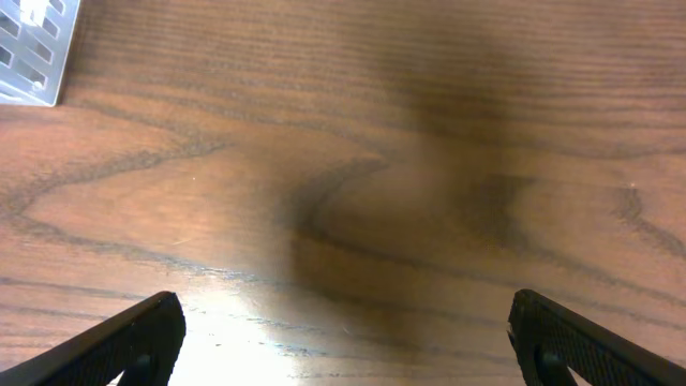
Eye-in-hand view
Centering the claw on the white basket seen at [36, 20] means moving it 0.142 m left and 0.077 m up.
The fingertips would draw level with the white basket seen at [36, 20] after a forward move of 0.107 m.
